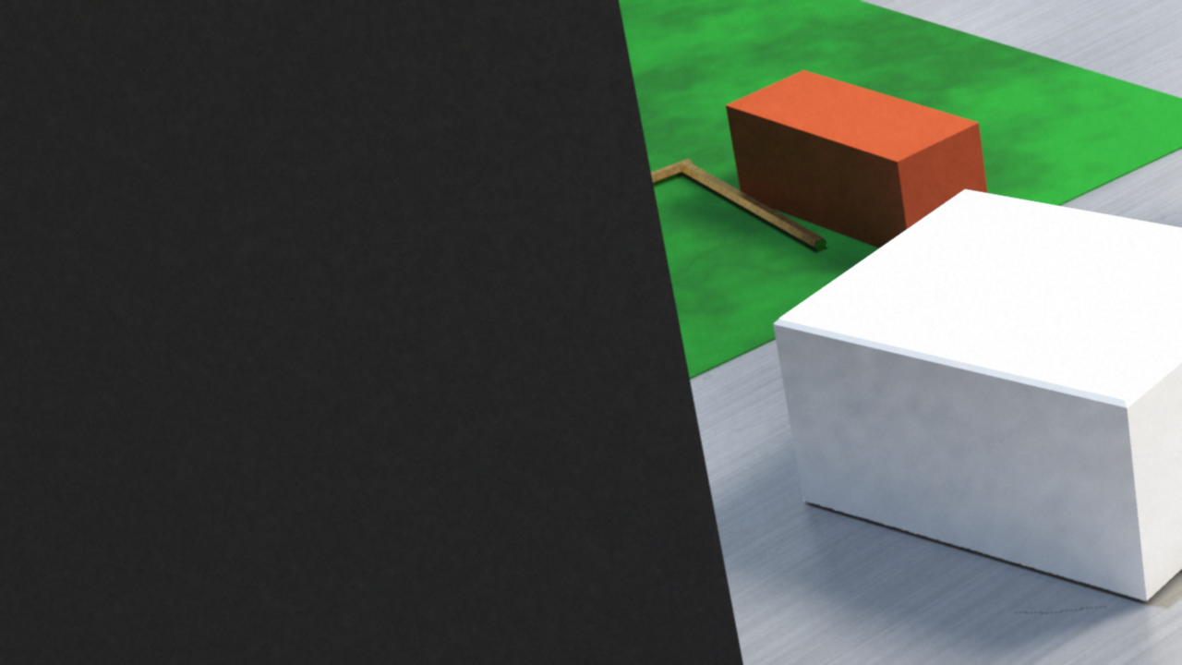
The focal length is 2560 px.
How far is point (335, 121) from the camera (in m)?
0.249
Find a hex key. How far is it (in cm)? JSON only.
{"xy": [740, 200], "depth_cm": 55.4}
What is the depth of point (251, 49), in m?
0.241
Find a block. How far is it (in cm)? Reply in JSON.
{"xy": [851, 156], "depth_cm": 52.0}
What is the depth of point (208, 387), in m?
0.248
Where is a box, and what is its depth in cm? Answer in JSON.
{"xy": [1003, 389], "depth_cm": 39.6}
